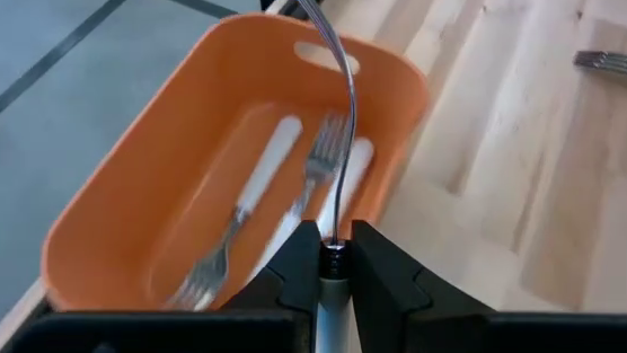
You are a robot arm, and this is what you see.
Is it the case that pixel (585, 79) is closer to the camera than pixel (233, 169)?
nope
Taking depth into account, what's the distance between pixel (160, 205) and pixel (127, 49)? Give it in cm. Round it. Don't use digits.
one hundred forty-three centimetres
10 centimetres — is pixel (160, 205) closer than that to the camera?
nope
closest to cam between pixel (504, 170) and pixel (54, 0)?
pixel (504, 170)
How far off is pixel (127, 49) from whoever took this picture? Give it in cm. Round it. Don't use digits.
one hundred forty-one centimetres
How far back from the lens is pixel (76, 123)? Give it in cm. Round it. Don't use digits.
one hundred twenty-five centimetres
